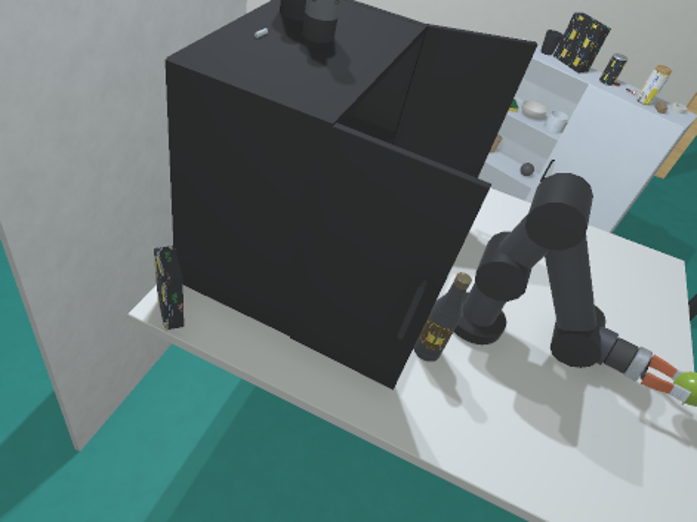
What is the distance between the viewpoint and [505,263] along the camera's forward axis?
3.530 ft

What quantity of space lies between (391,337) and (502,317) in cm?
37.3

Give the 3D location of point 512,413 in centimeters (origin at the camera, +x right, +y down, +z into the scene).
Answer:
(33.2, 31.0, 111.5)

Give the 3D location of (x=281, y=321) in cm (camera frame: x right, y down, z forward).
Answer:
(-14.0, 12.7, 111.6)

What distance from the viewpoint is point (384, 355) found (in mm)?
1039

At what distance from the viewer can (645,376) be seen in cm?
113.0

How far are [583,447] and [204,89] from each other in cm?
97.3

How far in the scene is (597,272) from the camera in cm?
149.8

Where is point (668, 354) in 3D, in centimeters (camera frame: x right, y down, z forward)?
(75.4, 22.2, 132.8)

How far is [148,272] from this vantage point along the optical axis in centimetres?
171.4

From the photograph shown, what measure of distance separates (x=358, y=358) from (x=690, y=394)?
0.655 meters

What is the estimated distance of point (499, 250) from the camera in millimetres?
1109

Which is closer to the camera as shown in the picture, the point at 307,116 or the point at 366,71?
the point at 307,116

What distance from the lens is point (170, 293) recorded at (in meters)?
1.012

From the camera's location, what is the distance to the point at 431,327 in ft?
3.617

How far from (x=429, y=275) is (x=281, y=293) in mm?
324

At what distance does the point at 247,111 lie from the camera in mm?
831

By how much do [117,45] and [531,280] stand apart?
1.146 metres

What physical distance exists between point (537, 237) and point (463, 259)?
42.0cm
